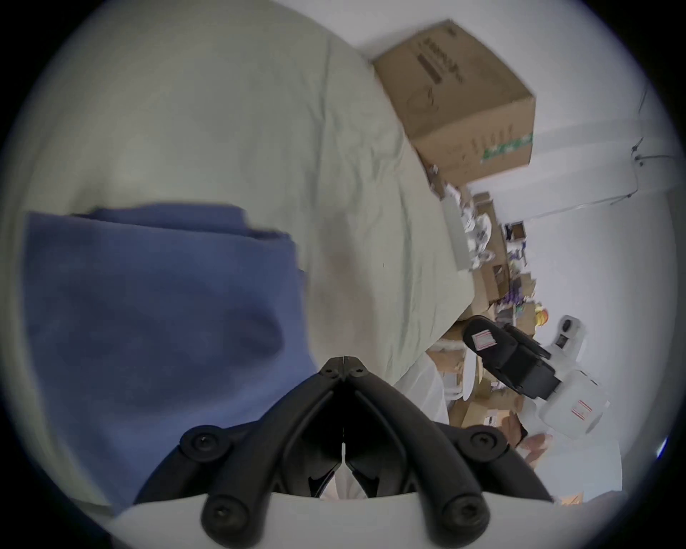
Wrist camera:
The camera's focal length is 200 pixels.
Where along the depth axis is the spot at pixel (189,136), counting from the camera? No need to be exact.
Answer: 12 centimetres
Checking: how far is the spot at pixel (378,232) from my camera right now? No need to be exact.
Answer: 30 centimetres
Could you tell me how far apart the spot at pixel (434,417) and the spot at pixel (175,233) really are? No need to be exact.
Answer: 44 centimetres
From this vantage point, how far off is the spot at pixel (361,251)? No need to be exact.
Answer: 26 centimetres
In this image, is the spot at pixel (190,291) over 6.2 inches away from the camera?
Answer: nope
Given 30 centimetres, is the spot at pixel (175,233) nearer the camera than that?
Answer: yep
